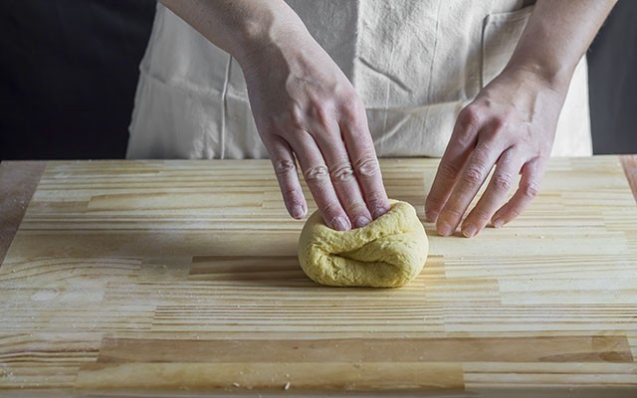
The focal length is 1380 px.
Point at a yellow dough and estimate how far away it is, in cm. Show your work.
Position in the image: (365, 250)
Opposite edges: (299, 258), (428, 243)
Size in the image = sqrt((428 - 299)**2 + (258 - 243)**2) = 130 px
True size ~ 12.0 cm
Depth = focal length * true size / size in the image = 1380 * 12.0 / 130 = 127.4 cm
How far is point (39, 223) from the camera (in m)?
1.377
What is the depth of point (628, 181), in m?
1.411
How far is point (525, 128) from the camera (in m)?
1.334
